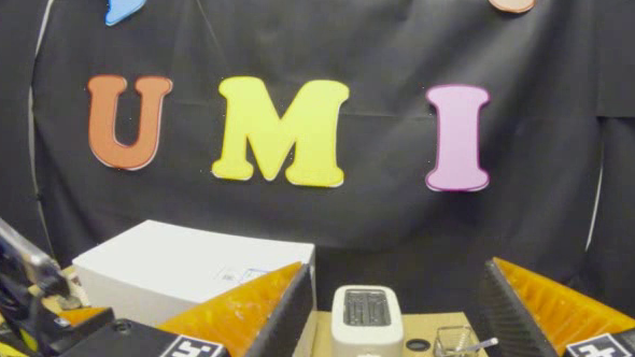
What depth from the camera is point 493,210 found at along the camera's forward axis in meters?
0.794

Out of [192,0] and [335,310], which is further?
[192,0]

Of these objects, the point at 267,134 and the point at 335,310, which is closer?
the point at 335,310

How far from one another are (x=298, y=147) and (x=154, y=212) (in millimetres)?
451

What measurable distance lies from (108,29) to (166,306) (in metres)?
0.870

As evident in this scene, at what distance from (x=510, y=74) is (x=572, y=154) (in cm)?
29.6

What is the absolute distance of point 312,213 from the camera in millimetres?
874

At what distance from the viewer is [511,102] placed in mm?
739

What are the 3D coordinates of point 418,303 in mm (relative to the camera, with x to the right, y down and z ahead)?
(259, 403, 863)

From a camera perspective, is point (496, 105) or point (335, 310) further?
point (496, 105)

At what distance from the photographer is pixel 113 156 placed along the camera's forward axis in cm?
85.8

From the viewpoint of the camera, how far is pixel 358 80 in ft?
2.714

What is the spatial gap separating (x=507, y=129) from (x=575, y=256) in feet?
1.546

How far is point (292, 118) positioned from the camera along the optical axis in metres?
0.861

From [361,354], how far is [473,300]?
49.5cm

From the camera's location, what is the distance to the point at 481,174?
78.6cm

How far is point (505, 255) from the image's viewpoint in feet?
2.615

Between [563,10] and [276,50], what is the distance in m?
0.822

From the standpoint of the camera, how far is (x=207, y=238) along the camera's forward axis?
0.729m

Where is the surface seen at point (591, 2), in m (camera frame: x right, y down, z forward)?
(0.765, -0.555, 0.611)

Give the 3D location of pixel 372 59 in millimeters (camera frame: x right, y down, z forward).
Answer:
(135, -342, 813)
